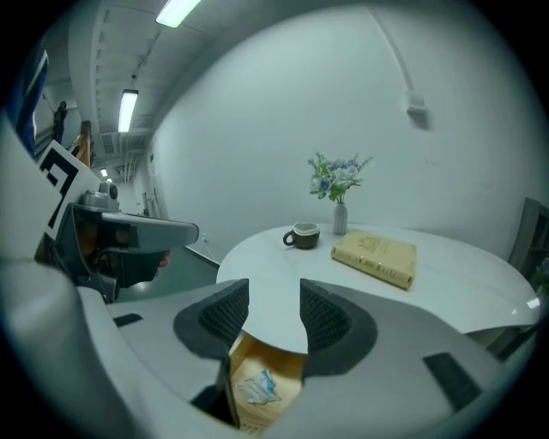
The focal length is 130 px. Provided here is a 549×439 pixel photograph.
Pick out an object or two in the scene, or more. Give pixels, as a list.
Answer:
- drawer (286, 364)

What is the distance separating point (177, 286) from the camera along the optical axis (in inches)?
47.47

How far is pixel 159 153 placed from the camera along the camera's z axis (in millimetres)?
1703

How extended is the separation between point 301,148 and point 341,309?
0.723 metres

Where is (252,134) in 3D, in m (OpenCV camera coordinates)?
(-0.142, -0.547, 0.748)

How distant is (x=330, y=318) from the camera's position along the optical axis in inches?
2.69

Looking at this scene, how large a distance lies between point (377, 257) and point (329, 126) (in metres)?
0.610

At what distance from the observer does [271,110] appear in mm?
638

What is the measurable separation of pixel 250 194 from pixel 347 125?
0.707 metres

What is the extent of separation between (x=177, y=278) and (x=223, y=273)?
1.594 metres

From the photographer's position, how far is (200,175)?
1.159 m

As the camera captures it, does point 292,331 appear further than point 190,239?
Yes

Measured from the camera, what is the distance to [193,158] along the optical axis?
3.791 ft

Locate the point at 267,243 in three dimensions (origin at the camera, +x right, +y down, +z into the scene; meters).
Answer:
(-0.029, 0.099, 0.501)

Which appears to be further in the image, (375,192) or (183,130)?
(183,130)

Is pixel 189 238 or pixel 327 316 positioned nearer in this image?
pixel 327 316

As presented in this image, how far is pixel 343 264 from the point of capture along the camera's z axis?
33.6 cm

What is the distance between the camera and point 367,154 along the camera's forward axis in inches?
19.34
